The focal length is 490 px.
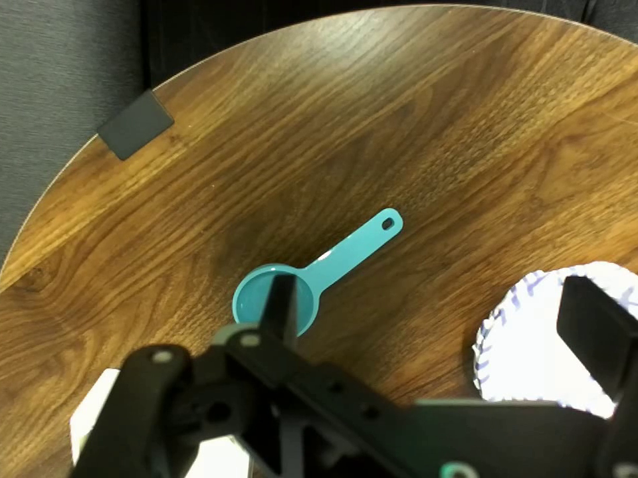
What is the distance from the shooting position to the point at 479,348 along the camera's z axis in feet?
1.206

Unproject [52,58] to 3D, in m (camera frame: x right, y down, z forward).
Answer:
(-0.512, -0.347, 0.957)

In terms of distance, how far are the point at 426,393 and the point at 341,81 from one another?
0.275 meters

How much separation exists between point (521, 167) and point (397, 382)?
0.208 m

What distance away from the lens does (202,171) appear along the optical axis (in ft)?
1.190

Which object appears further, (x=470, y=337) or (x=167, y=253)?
(x=470, y=337)

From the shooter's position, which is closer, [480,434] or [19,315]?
[480,434]

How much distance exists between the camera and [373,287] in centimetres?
39.5

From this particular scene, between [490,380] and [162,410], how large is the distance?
0.333 metres

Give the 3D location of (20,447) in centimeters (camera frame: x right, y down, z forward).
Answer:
(-27.1, 19.1, 45.3)

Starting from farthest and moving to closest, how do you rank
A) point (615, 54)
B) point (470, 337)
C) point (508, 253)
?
point (470, 337), point (508, 253), point (615, 54)

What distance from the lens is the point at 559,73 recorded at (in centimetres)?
33.6

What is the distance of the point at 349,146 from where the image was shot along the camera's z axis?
0.356m

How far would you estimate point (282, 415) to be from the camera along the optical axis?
9.6 centimetres

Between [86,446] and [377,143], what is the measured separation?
0.302 m

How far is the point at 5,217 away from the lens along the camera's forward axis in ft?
3.494

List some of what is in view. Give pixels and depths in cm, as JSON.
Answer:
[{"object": "patterned paper bowl", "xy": [531, 338], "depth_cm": 36.8}, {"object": "teal scoop", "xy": [348, 259], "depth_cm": 36.5}]

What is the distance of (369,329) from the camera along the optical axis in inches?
16.08
